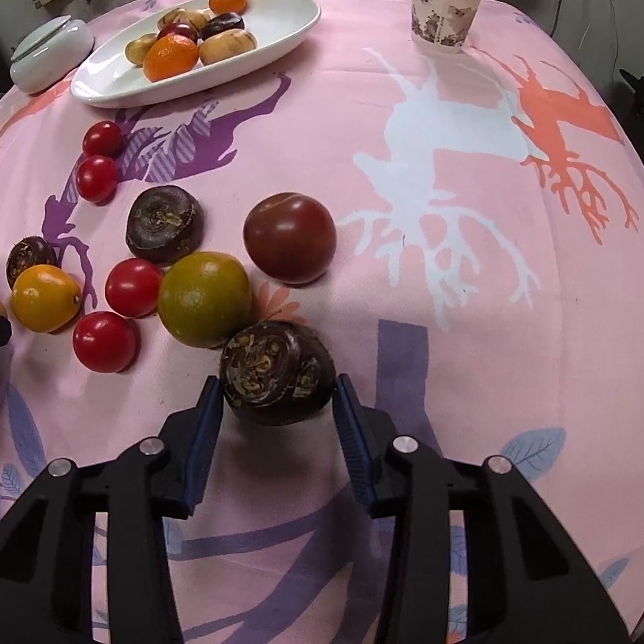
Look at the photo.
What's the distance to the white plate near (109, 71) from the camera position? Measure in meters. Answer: 0.253
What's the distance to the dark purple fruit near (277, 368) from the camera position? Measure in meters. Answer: 0.112
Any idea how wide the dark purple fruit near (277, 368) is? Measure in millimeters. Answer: 40
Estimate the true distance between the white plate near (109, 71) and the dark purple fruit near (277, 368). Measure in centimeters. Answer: 36.1
